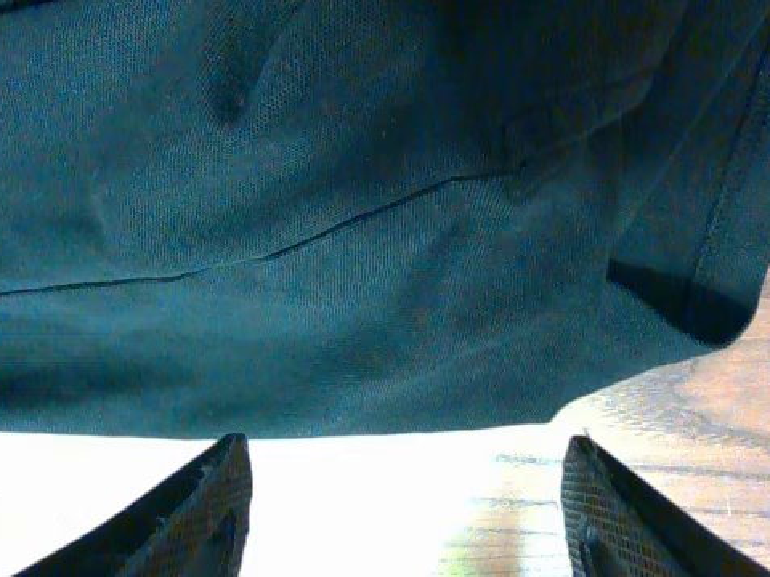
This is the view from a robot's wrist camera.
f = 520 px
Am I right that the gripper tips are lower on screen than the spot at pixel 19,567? No.
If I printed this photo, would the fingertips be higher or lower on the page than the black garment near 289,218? The fingertips are lower in the photo.
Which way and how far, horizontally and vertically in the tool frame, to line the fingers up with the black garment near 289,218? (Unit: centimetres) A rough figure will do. You'd move 3 centimetres left and 3 centimetres up.
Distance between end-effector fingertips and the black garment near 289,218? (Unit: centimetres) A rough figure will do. 8 centimetres in a straight line.
